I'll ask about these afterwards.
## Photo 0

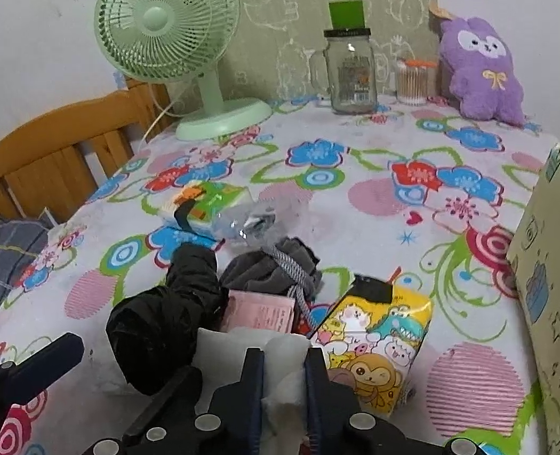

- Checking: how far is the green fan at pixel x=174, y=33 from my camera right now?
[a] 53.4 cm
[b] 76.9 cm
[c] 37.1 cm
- c
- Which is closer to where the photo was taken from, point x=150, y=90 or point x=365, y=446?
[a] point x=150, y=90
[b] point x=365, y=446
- b
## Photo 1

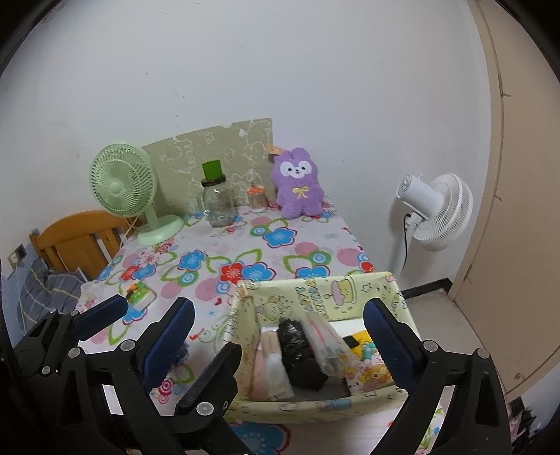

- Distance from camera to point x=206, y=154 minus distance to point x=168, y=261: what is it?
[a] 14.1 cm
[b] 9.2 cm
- a
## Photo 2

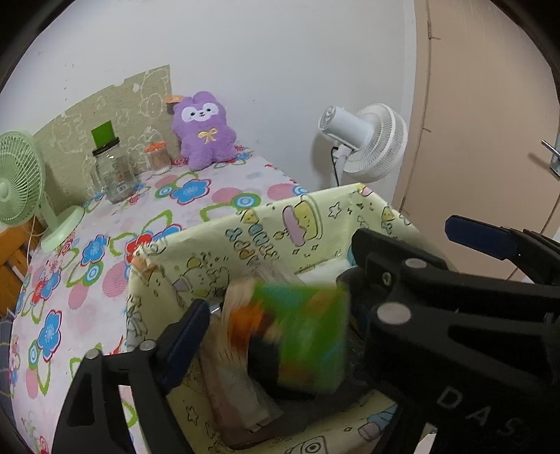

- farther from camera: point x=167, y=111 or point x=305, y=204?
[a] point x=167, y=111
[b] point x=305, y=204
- a
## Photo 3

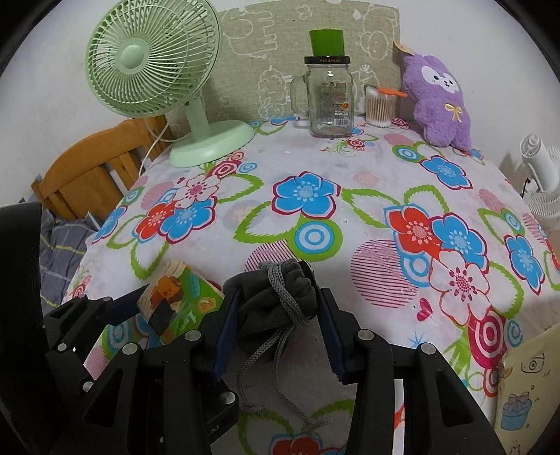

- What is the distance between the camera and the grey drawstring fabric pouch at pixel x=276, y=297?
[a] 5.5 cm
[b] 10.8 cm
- b
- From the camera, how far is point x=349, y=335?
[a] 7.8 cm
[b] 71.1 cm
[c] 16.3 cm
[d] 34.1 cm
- a
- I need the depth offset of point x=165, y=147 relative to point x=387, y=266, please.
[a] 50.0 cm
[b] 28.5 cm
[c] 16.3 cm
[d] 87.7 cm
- b
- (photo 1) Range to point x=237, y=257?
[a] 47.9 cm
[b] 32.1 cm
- a
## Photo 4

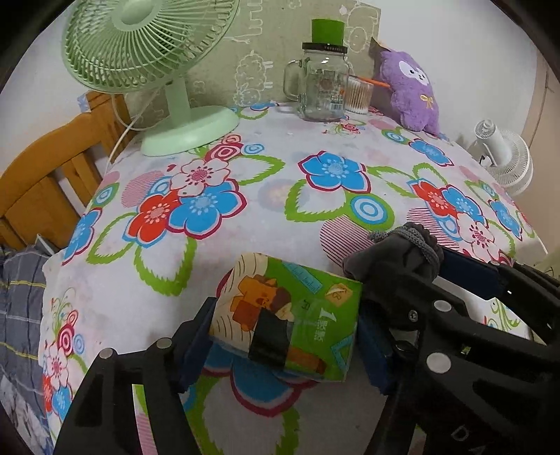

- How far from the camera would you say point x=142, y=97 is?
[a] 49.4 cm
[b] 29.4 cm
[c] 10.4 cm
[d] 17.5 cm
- b
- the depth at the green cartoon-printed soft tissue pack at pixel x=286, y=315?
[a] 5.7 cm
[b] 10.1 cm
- b
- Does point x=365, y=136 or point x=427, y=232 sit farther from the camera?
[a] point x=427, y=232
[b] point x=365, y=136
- b
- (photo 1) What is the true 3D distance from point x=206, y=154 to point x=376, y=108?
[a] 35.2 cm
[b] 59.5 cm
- b
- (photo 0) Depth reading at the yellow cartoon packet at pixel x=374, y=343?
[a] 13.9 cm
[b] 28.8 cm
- a
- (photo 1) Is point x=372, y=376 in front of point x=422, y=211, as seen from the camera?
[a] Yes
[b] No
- a
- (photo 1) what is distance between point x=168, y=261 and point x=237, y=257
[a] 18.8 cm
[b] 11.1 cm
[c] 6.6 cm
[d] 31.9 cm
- a
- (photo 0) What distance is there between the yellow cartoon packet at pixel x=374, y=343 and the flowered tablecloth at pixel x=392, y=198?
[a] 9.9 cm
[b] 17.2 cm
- b
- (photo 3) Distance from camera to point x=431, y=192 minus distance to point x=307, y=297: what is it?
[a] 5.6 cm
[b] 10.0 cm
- b
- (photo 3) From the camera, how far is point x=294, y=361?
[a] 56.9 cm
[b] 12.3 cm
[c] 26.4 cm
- b
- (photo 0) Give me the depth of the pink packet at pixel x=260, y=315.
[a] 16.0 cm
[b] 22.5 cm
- a
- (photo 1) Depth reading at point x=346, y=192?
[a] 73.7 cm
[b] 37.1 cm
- a
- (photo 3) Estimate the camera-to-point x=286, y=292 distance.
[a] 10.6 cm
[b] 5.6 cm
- a
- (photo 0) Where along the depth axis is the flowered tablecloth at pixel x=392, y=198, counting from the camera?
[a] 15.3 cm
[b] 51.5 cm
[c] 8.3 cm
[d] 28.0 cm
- d
